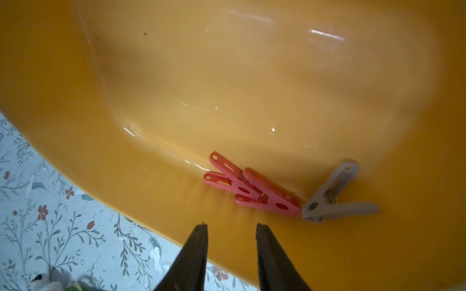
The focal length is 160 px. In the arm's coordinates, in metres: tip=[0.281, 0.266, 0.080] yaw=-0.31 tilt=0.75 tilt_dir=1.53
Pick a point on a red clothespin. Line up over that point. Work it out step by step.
Red clothespin: pixel (258, 193)
Going straight down, the gripper lands at: (245, 219)
Gap right in the picture ~ 0.012 m
Gap up in the picture ~ 0.021 m
Picture right, in the arm's axes = (cos(yaw), sin(yaw)) = (cos(-0.31), sin(-0.31)) = (0.952, -0.305)
Picture up, in the arm's axes = (-sin(yaw), cos(yaw)) = (0.305, 0.952)
Move = gap right * picture right + gap up * picture up = 0.012 * (0.952, -0.305) + 0.021 * (0.305, 0.952) = (0.018, 0.016) m
Target = tip + move = (0.281, 0.266) + (0.018, 0.016) = (0.299, 0.282) m
Distance to move = sqrt(0.018**2 + 0.016**2) = 0.024 m
Lined up before moving (within 0.02 m)? 0.024 >= 0.02, so no
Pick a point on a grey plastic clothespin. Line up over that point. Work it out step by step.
Grey plastic clothespin: pixel (322, 207)
Going straight down, the gripper lands at: (245, 219)
Gap right in the picture ~ 0.059 m
Gap up in the picture ~ 0.013 m
Picture right, in the arm's axes = (cos(yaw), sin(yaw)) = (cos(-0.31), sin(-0.31)) = (0.952, -0.305)
Picture up, in the arm's axes = (-sin(yaw), cos(yaw)) = (0.305, 0.952)
Move = gap right * picture right + gap up * picture up = 0.059 * (0.952, -0.305) + 0.013 * (0.305, 0.952) = (0.060, -0.006) m
Target = tip + move = (0.281, 0.266) + (0.060, -0.006) = (0.341, 0.260) m
Distance to move = sqrt(0.060**2 + (-0.006)**2) = 0.060 m
Lined up before moving (within 0.02 m)? 0.060 >= 0.02, so no
